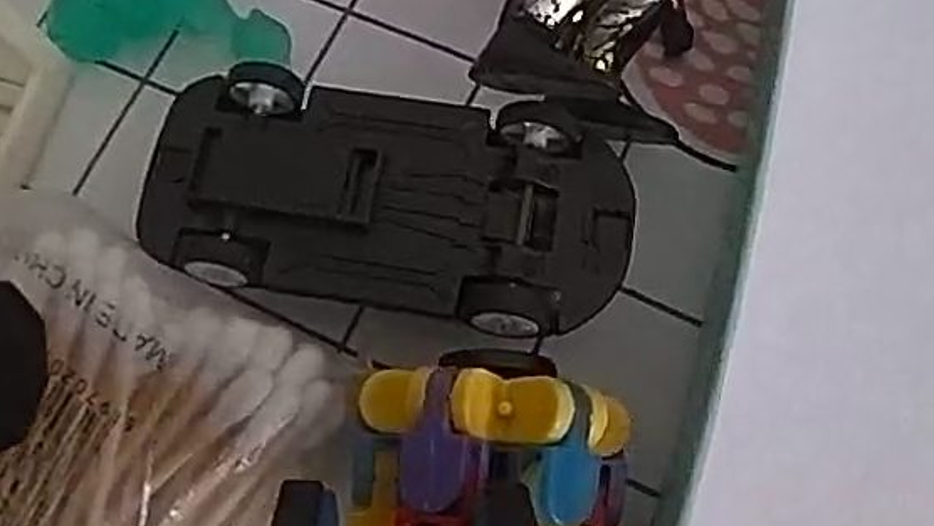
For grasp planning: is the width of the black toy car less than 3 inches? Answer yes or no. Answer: Yes
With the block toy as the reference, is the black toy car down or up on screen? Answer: Up
